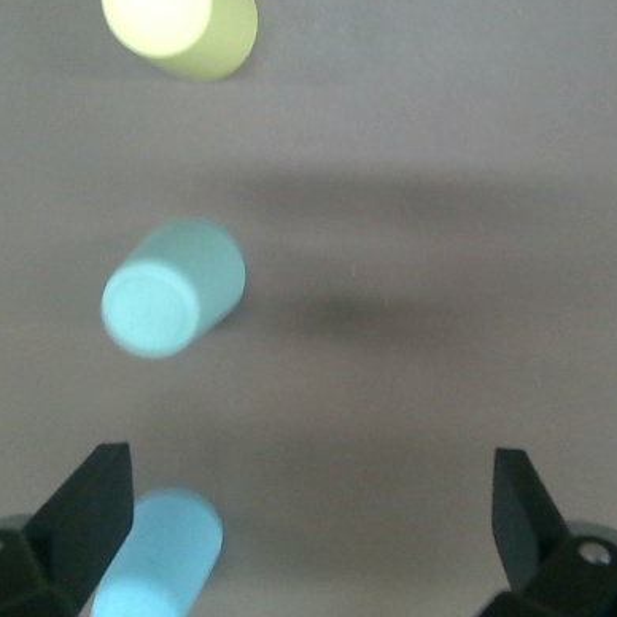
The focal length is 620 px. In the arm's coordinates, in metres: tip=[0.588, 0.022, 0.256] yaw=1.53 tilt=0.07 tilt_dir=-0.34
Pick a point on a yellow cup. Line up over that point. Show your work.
Yellow cup: pixel (180, 8)
Spot straight below the gripper: (346, 255)
Error right in the picture ≈ -0.078 m
Error up in the picture ≈ 0.146 m
Picture right, in the arm's axes = (cos(yaw), sin(yaw)) = (cos(1.53), sin(1.53)) = (0.041, 0.999)
Picture up, in the arm's axes = (-sin(yaw), cos(yaw)) = (-0.999, 0.041)
Move = error right × picture right + error up × picture up = -0.078 × (0.041, 0.999) + 0.146 × (-0.999, 0.041) = (-0.149, -0.072) m
New position = tip + move = (0.588, 0.022) + (-0.149, -0.072) = (0.439, -0.050) m
Length of the move = √((-0.149)² + (-0.072)²) = 0.165 m
Lined up already (within 0.02 m)? 0.165 ≥ 0.02, so no
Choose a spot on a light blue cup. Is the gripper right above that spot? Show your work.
Light blue cup: pixel (180, 283)
Spot straight below the gripper: (346, 255)
Error right in the picture ≈ -0.088 m
Error up in the picture ≈ 0.003 m
Picture right, in the arm's axes = (cos(yaw), sin(yaw)) = (cos(1.53), sin(1.53)) = (0.041, 0.999)
Picture up, in the arm's axes = (-sin(yaw), cos(yaw)) = (-0.999, 0.041)
Move = error right × picture right + error up × picture up = -0.088 × (0.041, 0.999) + 0.003 × (-0.999, 0.041) = (-0.007, -0.088) m
New position = tip + move = (0.588, 0.022) + (-0.007, -0.088) = (0.581, -0.066) m
Length of the move = √((-0.007)² + (-0.088)²) = 0.088 m
Lined up (within 0.02 m)? 0.088 ≥ 0.02, so no
